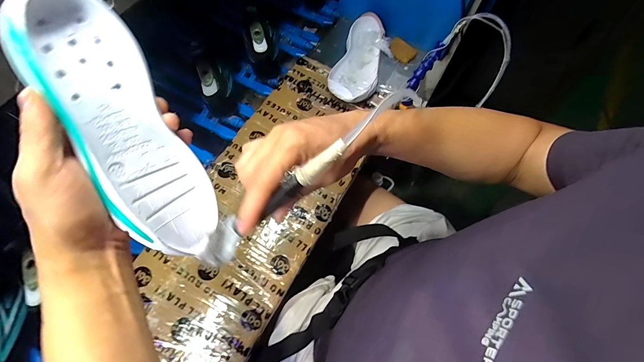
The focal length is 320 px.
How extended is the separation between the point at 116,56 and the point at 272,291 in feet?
1.282

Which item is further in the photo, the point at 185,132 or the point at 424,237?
the point at 424,237

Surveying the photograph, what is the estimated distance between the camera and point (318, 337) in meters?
0.424

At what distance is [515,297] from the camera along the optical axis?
19.9 centimetres

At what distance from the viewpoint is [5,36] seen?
8.30 inches

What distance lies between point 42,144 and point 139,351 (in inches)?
6.51

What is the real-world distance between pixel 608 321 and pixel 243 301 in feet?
1.471

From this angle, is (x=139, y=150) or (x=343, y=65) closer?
(x=139, y=150)

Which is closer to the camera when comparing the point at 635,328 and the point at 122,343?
the point at 635,328

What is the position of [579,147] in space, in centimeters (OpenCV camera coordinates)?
(24.3, -3.2, 30.2)

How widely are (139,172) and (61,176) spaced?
0.058 metres

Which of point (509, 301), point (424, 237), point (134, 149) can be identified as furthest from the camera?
point (424, 237)

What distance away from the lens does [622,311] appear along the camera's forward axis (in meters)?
0.167

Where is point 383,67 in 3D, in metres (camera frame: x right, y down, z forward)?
(0.138, -0.256, 0.713)

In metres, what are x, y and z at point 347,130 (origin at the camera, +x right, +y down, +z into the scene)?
(0.024, -0.048, 0.296)

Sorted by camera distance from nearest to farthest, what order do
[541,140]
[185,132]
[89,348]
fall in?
1. [89,348]
2. [185,132]
3. [541,140]

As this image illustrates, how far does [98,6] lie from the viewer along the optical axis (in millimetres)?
240

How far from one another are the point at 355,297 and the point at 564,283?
0.802ft

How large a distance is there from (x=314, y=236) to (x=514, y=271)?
0.370m

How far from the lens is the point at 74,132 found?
0.229 meters

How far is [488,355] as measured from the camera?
7.25 inches

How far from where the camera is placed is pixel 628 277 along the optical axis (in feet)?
0.582

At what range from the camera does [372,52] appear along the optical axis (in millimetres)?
713
